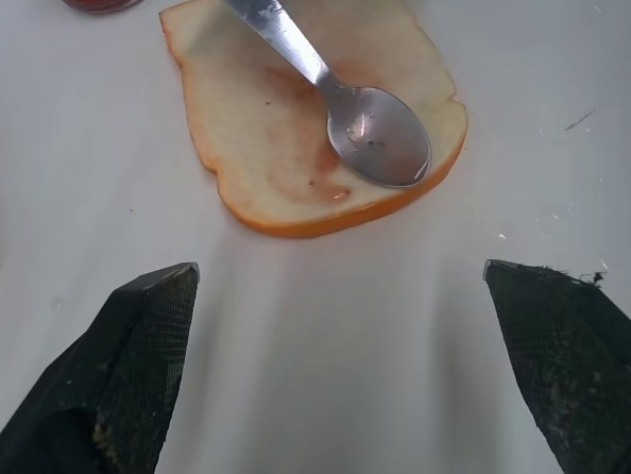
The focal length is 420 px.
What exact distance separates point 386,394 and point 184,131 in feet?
0.425

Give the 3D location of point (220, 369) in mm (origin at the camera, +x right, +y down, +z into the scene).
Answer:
(-31, 43, 134)

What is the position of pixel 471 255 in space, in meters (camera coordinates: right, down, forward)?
(0.052, 0.006, 0.141)

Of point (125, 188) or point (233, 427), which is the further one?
point (125, 188)

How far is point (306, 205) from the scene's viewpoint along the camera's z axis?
14.3cm

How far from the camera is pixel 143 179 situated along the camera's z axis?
0.168 meters

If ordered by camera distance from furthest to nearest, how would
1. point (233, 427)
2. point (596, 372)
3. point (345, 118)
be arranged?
point (345, 118) > point (233, 427) > point (596, 372)

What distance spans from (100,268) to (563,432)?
0.489ft

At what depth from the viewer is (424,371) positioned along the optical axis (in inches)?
5.00

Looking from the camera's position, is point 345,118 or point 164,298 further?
point 345,118

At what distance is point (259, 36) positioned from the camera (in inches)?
7.07

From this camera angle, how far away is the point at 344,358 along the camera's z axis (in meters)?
0.132

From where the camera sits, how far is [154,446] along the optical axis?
0.073 meters

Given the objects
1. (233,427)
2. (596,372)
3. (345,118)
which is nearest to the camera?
(596,372)

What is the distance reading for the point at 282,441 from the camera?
12.4 cm

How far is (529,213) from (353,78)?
0.082 m

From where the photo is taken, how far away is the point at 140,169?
0.170 meters

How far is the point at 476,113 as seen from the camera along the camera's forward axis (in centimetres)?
16.4

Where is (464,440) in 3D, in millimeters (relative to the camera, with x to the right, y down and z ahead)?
(42, 57, 118)

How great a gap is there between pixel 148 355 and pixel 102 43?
19.4 centimetres

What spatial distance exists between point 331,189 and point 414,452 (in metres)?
0.085

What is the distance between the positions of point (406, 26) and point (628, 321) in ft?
0.489

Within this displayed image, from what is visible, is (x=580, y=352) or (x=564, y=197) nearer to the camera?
(x=580, y=352)
